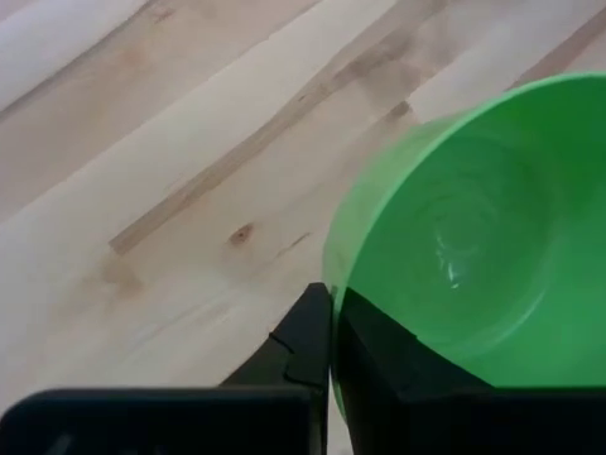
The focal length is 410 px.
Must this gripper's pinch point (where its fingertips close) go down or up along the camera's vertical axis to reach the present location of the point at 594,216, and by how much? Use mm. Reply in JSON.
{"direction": "up", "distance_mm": 24}

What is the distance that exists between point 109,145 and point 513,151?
0.216m

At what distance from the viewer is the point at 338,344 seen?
3.53 inches

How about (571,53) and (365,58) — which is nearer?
(365,58)

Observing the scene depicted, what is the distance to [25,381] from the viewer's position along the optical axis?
234 mm

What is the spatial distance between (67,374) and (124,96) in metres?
0.172

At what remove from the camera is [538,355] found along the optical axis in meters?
0.149

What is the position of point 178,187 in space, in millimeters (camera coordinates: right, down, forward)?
(-79, -25, 257)

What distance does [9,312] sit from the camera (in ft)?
0.757

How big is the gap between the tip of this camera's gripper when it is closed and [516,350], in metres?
0.088

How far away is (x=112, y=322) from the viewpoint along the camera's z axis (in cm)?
24.8

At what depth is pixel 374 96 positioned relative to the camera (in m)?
0.294

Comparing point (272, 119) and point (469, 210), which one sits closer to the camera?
point (469, 210)

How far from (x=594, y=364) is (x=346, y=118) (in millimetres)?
205

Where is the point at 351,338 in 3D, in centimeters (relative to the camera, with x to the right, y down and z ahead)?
(0.9, 2.2, 8.0)

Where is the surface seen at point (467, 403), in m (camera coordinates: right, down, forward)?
(0.016, 0.017, 0.040)

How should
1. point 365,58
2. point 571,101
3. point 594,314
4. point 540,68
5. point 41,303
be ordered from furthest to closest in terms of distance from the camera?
point 540,68
point 365,58
point 41,303
point 594,314
point 571,101

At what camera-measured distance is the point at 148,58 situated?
0.815 feet

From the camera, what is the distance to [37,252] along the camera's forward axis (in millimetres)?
234

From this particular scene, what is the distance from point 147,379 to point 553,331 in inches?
8.87

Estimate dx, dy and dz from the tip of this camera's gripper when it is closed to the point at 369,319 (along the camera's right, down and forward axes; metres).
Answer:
(0.006, -0.001, -0.025)

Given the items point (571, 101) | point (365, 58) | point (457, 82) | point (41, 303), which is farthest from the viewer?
point (457, 82)

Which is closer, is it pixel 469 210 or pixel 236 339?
pixel 469 210

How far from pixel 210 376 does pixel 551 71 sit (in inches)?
14.05

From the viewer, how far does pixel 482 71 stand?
321mm

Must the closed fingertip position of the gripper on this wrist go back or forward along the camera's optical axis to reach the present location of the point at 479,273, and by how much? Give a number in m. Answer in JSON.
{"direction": "forward", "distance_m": 0.044}

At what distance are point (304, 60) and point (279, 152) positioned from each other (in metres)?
0.065
